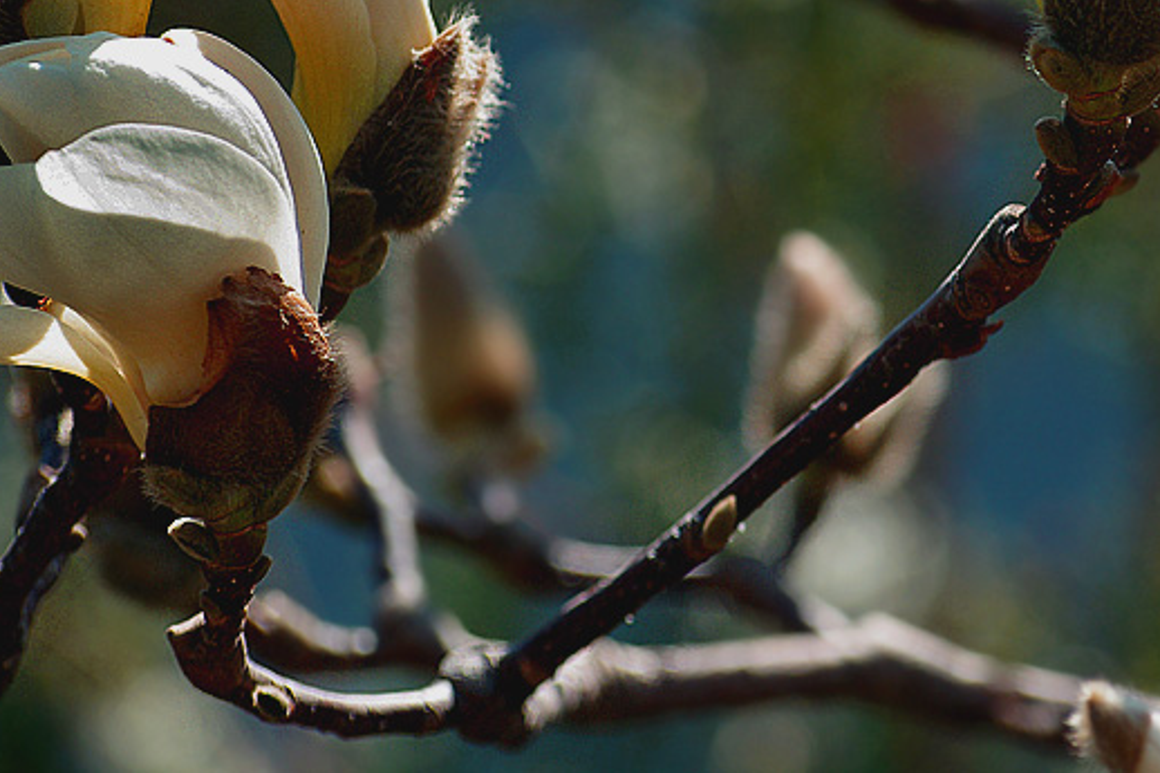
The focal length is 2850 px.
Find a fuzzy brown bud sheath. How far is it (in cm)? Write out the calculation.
Position in the image: (410, 155)
Endpoints: (323, 308), (475, 21)
Size in pixels = √((475 - 323)² + (308 - 21)²) = 325 px
Real size ≈ 4.3 cm
Depth = focal length × real size / size in pixels = 2850 × 4.3 / 325 = 37.7 cm
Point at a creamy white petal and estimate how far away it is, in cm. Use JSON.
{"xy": [126, 234], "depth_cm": 32.1}
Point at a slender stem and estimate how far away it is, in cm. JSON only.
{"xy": [14, 592], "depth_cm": 35.3}
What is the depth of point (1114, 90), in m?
0.34
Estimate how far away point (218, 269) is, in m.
0.33
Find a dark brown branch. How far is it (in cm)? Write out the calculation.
Position in the image: (856, 395)
Endpoints: (498, 704), (1152, 126)
Size in pixels = √((1152 - 498)² + (704 - 126)²) = 873 px
Real size ≈ 10.6 cm
Depth = focal length × real size / size in pixels = 2850 × 10.6 / 873 = 34.6 cm
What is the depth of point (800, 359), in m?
0.49
